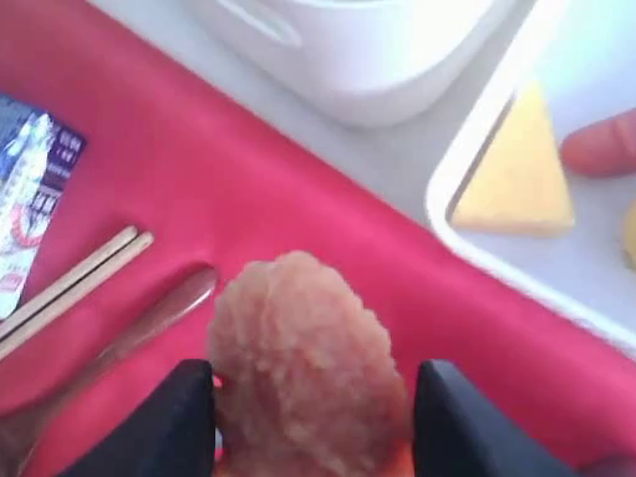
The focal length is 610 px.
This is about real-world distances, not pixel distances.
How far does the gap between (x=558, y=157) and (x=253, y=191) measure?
144 mm

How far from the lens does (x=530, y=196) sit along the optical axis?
0.870 ft

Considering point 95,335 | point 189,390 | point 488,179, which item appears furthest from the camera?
point 95,335

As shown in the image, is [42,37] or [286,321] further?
[42,37]

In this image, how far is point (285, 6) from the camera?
7.43 inches

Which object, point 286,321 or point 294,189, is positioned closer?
point 286,321

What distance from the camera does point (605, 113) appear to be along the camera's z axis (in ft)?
0.98

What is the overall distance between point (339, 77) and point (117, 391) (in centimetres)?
19.1

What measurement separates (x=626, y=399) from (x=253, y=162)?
205mm

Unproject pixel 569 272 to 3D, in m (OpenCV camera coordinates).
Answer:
(0.118, 0.016, 0.292)

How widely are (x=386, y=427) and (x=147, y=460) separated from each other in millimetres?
47

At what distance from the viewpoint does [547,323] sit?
0.28m

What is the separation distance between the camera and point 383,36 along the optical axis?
19.8 cm

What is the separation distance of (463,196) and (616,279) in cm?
8.6

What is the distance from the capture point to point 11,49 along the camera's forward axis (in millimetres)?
333

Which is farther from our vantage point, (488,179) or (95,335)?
(95,335)

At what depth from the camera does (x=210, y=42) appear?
0.33m

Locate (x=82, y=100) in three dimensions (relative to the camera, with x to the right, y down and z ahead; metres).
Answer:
(-0.126, -0.074, 0.328)

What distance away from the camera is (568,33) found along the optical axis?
306mm

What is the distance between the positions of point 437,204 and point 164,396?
0.473 ft

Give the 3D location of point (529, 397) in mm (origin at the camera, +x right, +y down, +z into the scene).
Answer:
(96, 72, 282)

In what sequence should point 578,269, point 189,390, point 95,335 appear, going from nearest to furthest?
point 189,390, point 578,269, point 95,335

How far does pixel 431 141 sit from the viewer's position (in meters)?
0.31
